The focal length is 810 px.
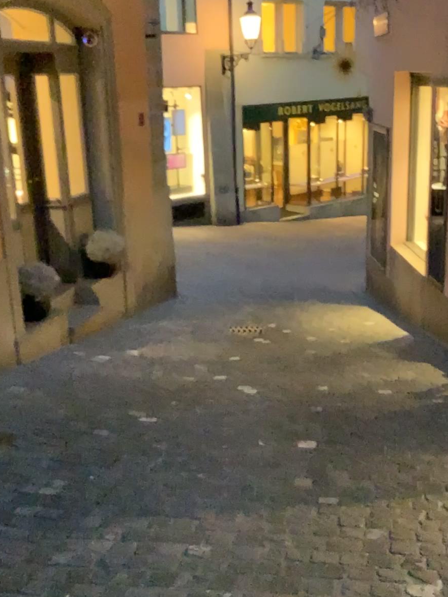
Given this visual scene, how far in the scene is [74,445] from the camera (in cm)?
428

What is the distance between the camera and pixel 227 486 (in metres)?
3.67

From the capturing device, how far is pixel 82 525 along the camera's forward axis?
3.30m

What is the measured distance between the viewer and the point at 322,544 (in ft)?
9.98

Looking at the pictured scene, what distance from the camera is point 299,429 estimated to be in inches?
177

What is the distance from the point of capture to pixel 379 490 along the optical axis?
11.7 feet

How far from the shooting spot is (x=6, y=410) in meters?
4.92
